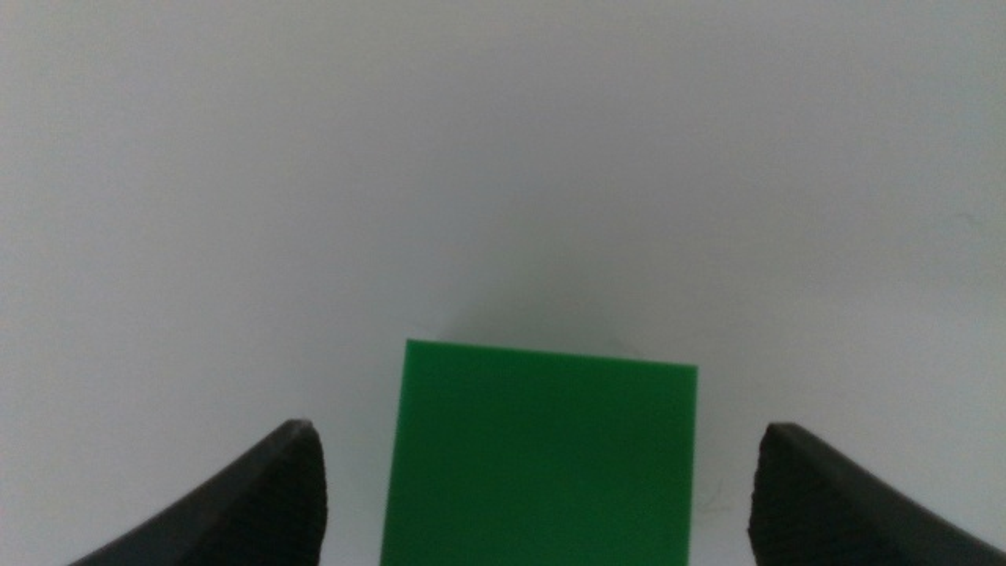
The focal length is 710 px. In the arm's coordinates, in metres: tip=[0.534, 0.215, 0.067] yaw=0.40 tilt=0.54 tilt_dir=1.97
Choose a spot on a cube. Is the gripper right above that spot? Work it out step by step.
Cube: at (543, 456)
Spot straight below the gripper: (542, 469)
Error right in the picture ≈ 0.001 m
Error up in the picture ≈ 0.002 m
Picture right, in the arm's axes = (cos(yaw), sin(yaw)) = (cos(0.40), sin(0.40)) = (0.921, 0.389)
Picture up, in the arm's axes = (-sin(yaw), cos(yaw)) = (-0.389, 0.921)
Move = error right × picture right + error up × picture up = 0.001 × (0.921, 0.389) + 0.002 × (-0.389, 0.921) = (0.000, 0.002) m
New position = tip + move = (0.534, 0.215) + (0.000, 0.002) = (0.534, 0.217) m
Distance to move = √(0.000² + 0.002²) = 0.002 m
Lined up (within 0.02 m)? 0.002 < 0.02, so yes
